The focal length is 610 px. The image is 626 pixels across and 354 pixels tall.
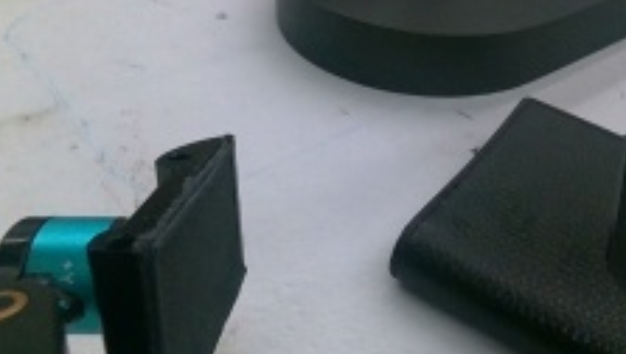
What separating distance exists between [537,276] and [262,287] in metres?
0.080

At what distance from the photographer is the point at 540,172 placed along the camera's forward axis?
0.197 meters

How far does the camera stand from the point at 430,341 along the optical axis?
0.170m

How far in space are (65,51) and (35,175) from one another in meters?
0.087

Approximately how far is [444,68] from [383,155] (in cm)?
5.0

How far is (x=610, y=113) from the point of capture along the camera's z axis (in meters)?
0.251

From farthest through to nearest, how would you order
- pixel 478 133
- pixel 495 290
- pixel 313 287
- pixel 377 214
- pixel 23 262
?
pixel 478 133
pixel 377 214
pixel 313 287
pixel 495 290
pixel 23 262

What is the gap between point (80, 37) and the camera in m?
0.300

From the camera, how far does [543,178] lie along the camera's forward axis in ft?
0.638

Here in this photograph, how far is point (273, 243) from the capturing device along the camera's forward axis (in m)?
0.200

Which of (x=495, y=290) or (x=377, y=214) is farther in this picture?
(x=377, y=214)

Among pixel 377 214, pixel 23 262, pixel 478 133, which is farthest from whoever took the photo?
pixel 478 133

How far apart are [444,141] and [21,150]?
0.160 metres

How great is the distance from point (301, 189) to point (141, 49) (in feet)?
0.407

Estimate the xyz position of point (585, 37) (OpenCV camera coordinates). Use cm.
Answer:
(12.8, -6.6, 27.4)

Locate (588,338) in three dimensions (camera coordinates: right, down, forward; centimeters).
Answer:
(7.1, 4.1, 15.0)

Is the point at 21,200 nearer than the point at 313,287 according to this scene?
No

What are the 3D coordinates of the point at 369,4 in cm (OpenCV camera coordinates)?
(3.1, -9.3, 32.8)

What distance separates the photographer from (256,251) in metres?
0.197

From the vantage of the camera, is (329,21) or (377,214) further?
(329,21)

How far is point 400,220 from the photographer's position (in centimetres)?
20.6

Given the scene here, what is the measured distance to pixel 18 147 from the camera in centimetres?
23.9

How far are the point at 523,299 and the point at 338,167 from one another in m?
0.090
